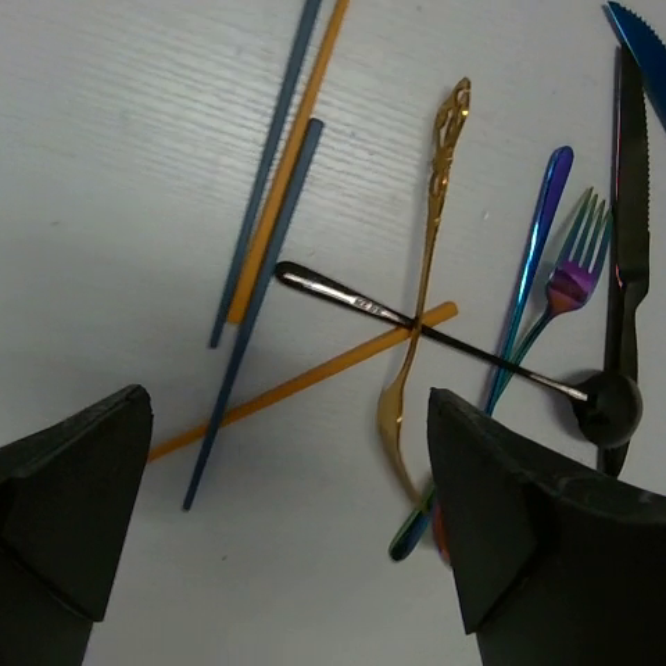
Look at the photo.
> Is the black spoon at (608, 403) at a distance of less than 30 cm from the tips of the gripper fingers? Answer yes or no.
yes
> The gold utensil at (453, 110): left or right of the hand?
right
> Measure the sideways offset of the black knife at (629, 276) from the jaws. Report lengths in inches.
6.6 in to the right
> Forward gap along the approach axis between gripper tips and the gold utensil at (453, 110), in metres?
0.146 m
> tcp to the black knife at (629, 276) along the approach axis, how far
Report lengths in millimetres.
115 mm
